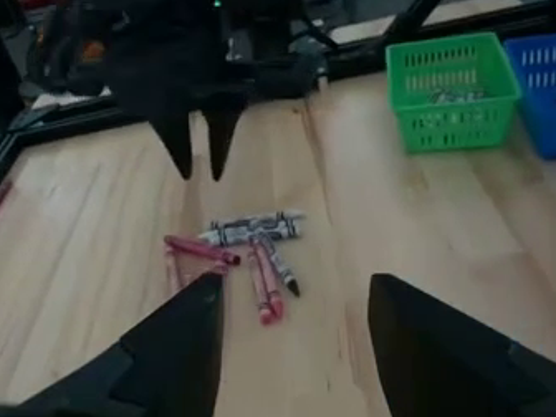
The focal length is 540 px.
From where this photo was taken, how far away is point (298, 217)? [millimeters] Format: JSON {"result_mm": 474}
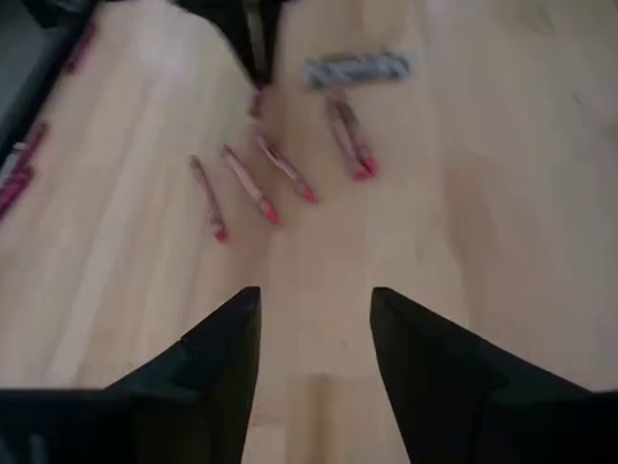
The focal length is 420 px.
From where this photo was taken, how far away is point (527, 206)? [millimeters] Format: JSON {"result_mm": 244}
